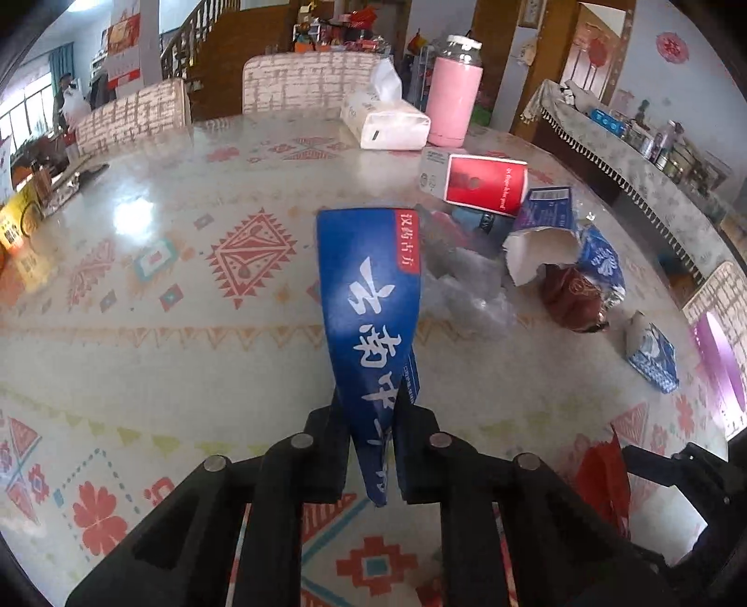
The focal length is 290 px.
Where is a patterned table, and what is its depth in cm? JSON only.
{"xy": [140, 336], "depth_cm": 15.0}
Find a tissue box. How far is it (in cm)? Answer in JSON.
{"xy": [388, 124], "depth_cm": 31.1}
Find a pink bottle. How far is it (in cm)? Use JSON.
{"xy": [454, 94], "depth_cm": 30.5}
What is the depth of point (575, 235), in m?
0.163
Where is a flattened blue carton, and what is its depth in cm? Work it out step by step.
Pixel: (371, 308)
Edges: (330, 359), (414, 354)
Span in the image = √((414 - 330)² + (359 - 354)²) = 84 px
Physical span ≈ 2.7 cm
Distance = focal length × physical span / span in the image = 290 × 2.7 / 84 = 9.3 cm
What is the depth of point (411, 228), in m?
0.088
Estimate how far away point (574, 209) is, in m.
0.181
